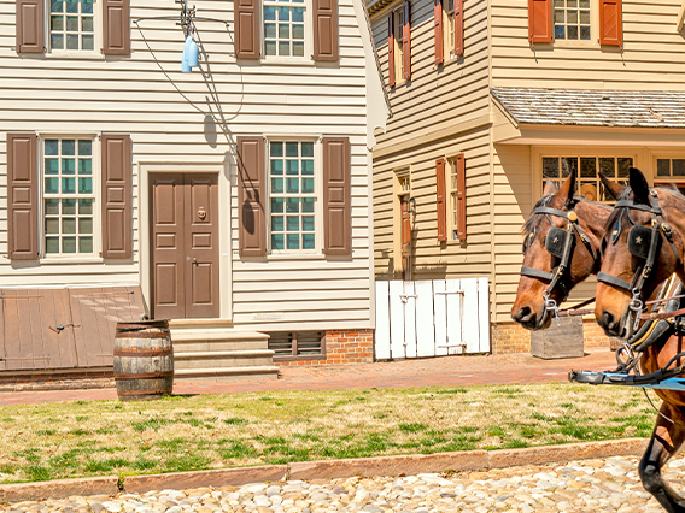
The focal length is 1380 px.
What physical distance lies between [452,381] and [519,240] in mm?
4934

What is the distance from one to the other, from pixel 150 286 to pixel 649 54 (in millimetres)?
8328

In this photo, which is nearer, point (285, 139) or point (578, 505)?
point (578, 505)

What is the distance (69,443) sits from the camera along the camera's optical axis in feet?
35.5

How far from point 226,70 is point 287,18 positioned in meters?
1.15

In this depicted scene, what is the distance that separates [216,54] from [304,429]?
9088mm

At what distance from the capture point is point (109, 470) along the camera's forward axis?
9675 millimetres

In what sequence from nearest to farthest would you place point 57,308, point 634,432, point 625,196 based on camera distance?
1. point 625,196
2. point 634,432
3. point 57,308

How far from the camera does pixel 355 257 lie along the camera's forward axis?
19.5 meters

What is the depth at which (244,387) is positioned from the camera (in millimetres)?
16114

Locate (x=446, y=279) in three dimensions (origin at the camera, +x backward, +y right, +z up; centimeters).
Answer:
(-1996, 151, -34)

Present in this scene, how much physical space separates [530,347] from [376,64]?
4.71m

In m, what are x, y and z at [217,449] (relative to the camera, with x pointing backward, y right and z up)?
(-10.39, -0.89, -1.42)

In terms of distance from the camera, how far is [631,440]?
1014 cm

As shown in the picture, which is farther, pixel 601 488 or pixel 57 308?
pixel 57 308

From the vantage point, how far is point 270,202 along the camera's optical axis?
19.3m

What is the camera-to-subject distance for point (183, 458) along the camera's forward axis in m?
10.1

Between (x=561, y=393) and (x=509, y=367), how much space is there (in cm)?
459

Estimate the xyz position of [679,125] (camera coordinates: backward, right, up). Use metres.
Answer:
(-19.37, 4.81, 1.88)

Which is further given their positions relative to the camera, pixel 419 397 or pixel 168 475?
pixel 419 397

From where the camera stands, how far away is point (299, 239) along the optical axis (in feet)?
63.8

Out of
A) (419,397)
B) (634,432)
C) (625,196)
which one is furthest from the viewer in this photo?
(419,397)

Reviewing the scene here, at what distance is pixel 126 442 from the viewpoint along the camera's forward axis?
1086 cm
